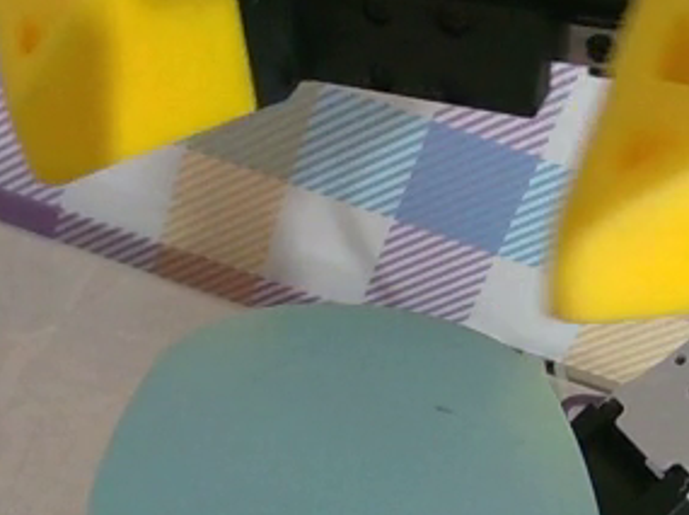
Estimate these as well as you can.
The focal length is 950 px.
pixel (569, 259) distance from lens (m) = 0.099
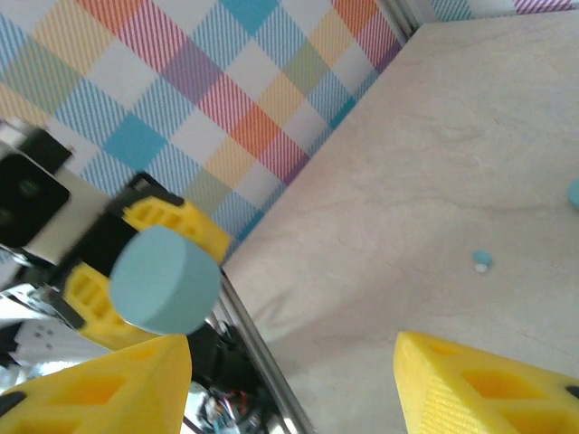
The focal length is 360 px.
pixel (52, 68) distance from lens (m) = 0.576
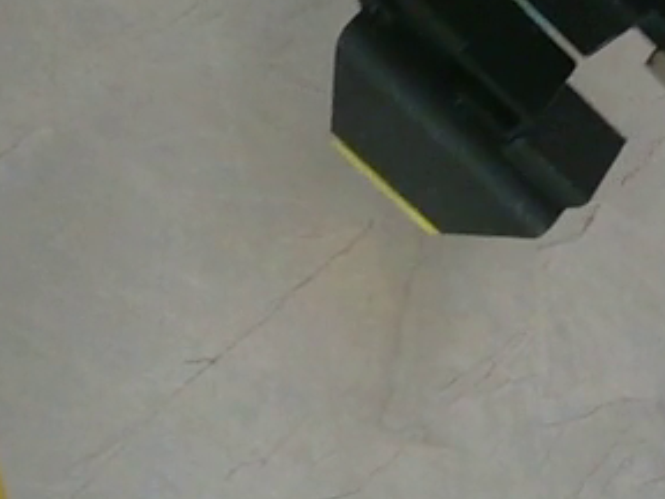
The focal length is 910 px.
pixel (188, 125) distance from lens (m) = 0.268
